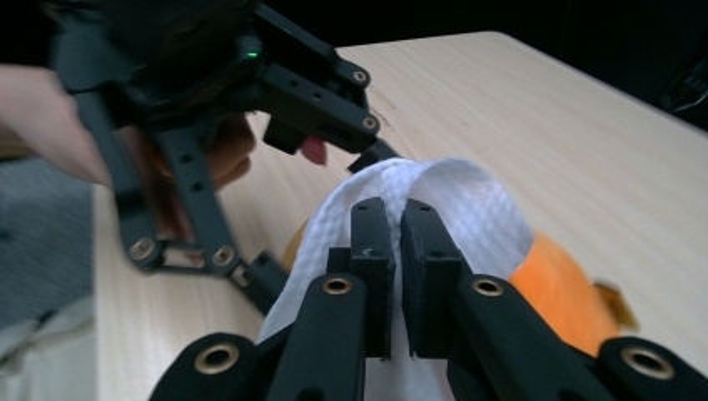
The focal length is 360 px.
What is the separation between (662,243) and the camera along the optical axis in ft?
0.92

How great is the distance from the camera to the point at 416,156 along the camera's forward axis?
337mm

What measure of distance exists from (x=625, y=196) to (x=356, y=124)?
295 mm

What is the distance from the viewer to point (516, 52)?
1.823ft

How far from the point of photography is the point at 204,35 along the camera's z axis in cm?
12.7

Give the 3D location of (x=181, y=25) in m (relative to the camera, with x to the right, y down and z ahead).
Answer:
(-0.055, -0.055, 0.115)

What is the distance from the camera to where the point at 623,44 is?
4.359 feet

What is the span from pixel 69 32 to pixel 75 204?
1313mm

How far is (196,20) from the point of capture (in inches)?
4.65

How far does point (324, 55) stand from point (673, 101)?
1.91m

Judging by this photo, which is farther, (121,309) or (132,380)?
(121,309)

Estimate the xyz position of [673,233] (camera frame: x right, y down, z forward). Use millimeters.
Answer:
(255, 26, 287)

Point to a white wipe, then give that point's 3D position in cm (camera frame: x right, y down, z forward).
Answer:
[466,201], at (3.9, 0.0, 12.6)

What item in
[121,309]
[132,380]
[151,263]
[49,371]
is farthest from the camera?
[49,371]

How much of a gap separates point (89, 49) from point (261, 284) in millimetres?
92

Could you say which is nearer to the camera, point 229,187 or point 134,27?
point 134,27

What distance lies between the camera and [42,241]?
1.04 m

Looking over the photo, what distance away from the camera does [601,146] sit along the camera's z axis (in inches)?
14.79
